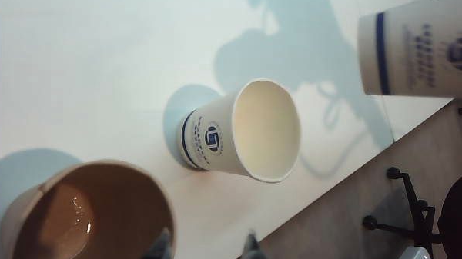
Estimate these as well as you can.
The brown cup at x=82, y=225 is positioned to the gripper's left.
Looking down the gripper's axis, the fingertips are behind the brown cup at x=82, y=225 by 10.2 centimetres.
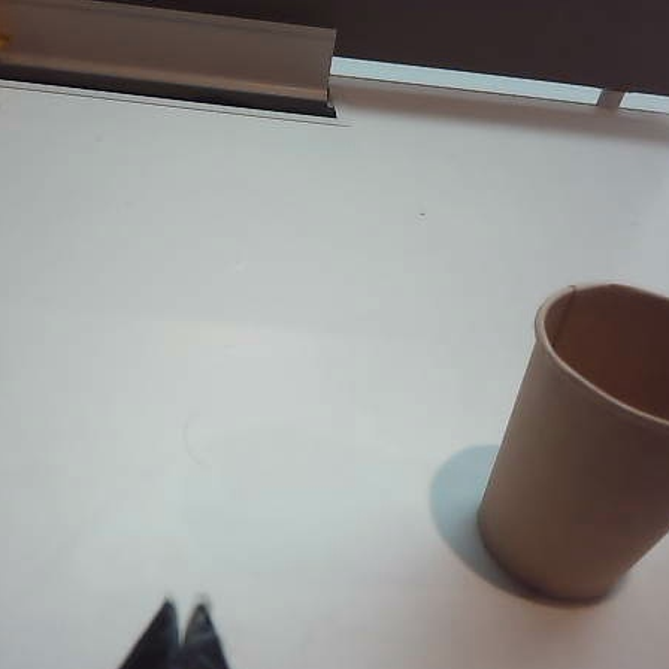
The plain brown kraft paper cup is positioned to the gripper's right.
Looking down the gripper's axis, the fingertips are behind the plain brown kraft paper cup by 9.3 centimetres.
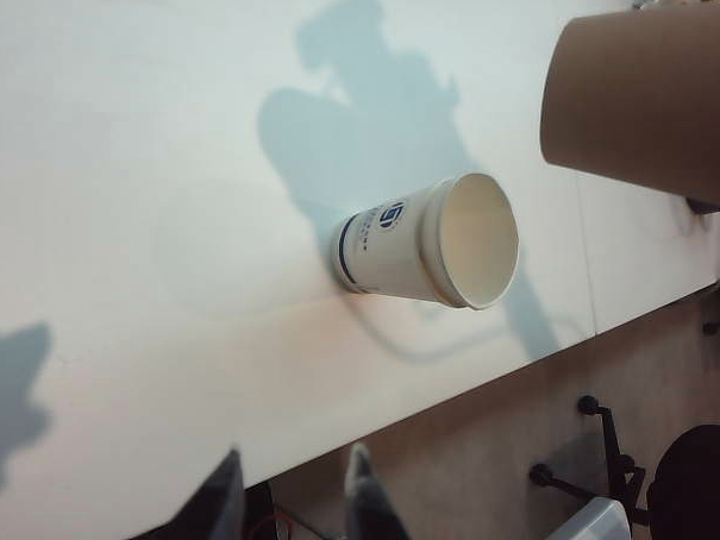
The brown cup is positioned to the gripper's right.
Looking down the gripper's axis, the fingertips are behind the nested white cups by 18.2 centimetres.
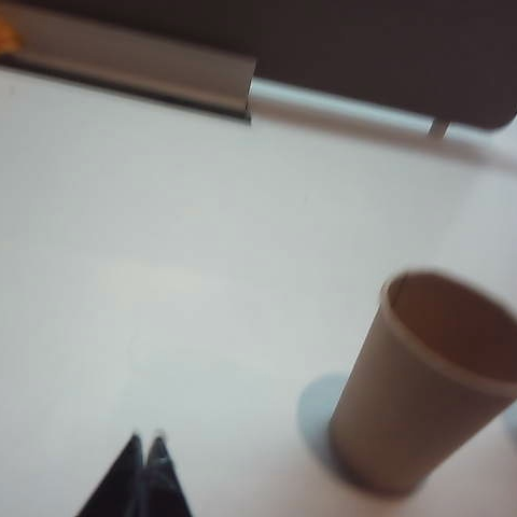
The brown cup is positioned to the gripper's right.
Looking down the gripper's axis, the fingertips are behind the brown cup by 8.9 centimetres.
